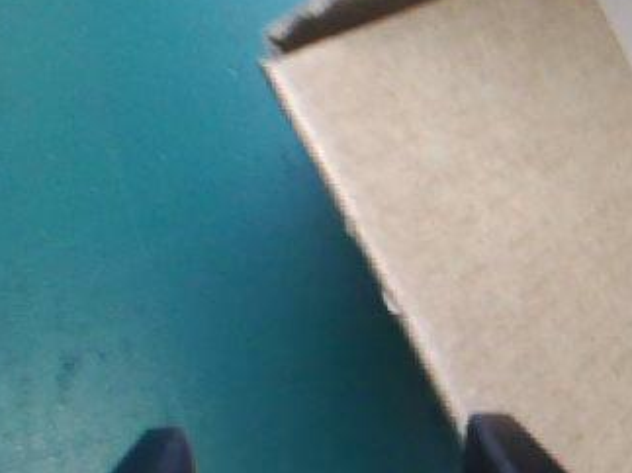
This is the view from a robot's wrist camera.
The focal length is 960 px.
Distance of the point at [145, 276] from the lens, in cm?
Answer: 28
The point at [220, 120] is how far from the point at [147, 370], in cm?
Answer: 8
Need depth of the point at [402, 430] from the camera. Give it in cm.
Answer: 27
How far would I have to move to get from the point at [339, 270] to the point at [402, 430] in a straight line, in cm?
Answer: 5
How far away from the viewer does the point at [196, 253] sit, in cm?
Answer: 28
